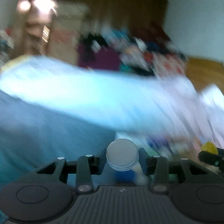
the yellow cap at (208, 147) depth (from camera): 7.8 inches
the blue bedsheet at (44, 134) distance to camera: 15.1 inches
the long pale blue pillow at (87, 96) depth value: 20.5 inches
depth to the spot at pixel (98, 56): 62.5 inches
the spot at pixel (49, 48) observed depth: 57.7 inches
